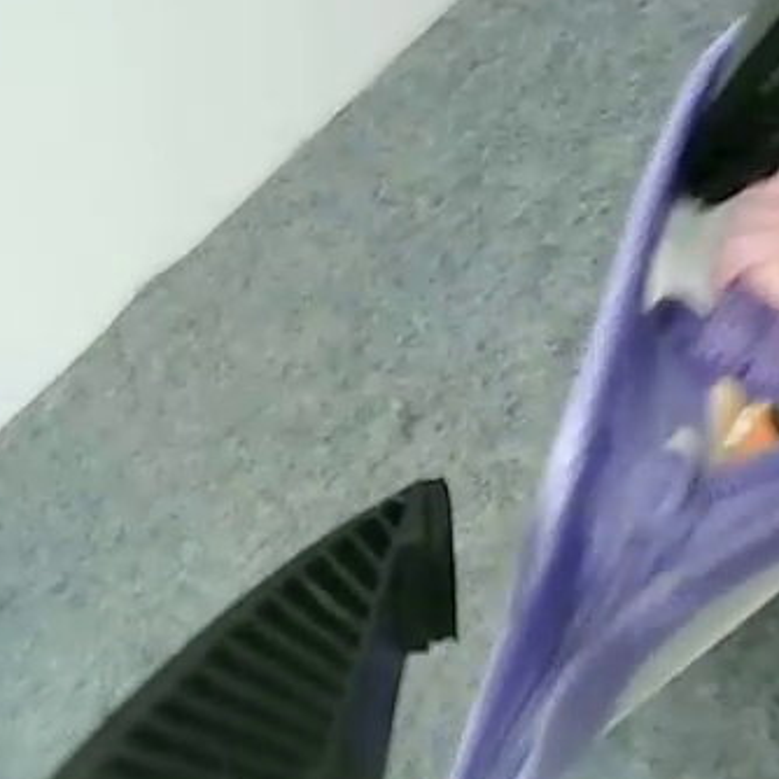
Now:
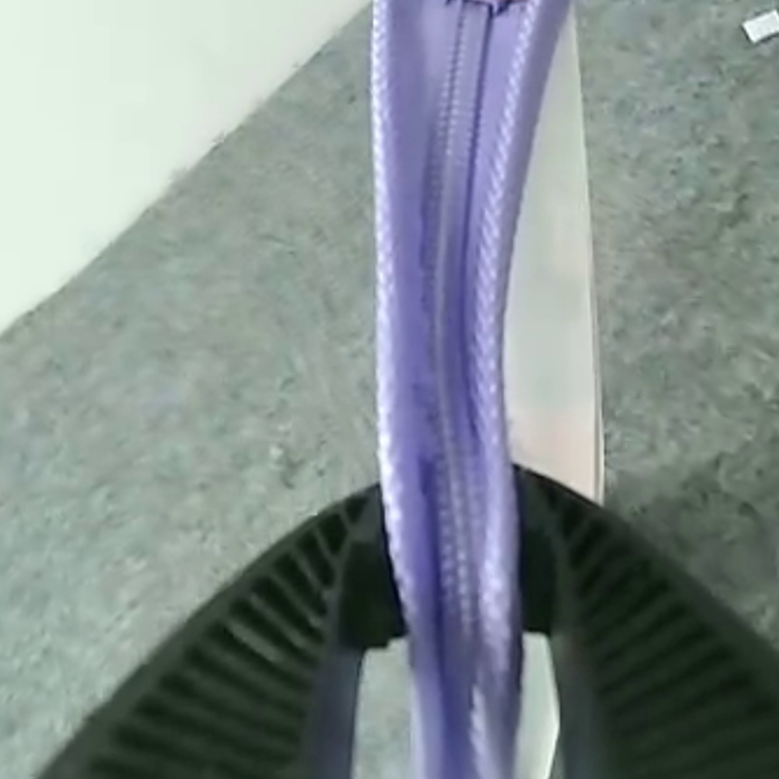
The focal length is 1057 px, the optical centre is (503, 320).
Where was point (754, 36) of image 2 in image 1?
out of view
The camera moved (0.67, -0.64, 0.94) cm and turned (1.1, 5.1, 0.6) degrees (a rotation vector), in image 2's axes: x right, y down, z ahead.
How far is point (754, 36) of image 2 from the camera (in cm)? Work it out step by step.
Match in image 1: out of view, so can't triangulate
Depth ≈ 32.7 cm
